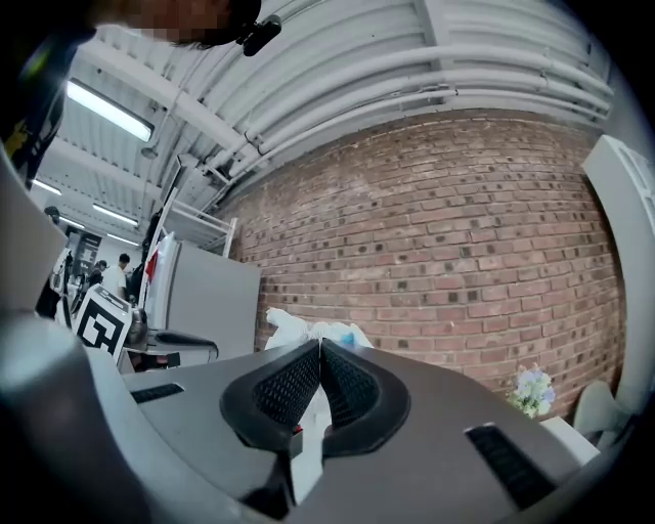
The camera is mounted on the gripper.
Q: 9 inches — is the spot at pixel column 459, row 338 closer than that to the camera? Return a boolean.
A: false
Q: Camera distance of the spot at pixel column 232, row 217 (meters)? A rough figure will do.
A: 1.48 meters
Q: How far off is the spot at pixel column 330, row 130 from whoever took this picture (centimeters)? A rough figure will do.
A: 98 centimeters
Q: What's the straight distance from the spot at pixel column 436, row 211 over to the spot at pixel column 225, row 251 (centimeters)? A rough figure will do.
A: 147 centimeters
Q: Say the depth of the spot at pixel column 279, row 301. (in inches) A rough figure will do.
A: 34 inches
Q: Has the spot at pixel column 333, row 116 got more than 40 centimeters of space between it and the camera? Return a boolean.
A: true
